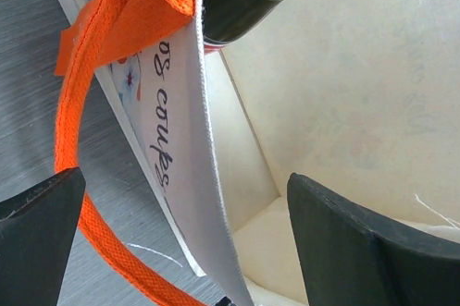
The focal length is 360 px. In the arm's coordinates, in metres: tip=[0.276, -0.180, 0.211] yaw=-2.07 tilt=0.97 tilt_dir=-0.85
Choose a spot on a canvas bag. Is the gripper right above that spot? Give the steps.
Canvas bag: pixel (248, 180)
Where the gripper would land: (174, 174)
Offset right in the picture ~ 0.175 m
Offset up in the picture ~ -0.031 m
Picture right, in the arm's axes = (cos(yaw), sin(yaw)) = (cos(-2.07), sin(-2.07)) = (-0.479, -0.878)
Picture up, in the arm's axes = (-sin(yaw), cos(yaw)) = (0.878, -0.479)
Move = offset right * picture right + offset up * picture up = 0.175 * (-0.479, -0.878) + (-0.031) * (0.878, -0.479) = (-0.111, -0.139) m
Goal = tip + move = (0.276, -0.180) + (-0.111, -0.139) = (0.165, -0.319) m
Length of the move = sqrt((-0.111)**2 + (-0.139)**2) = 0.178 m
Lined up (within 0.02 m)? 0.178 >= 0.02, so no
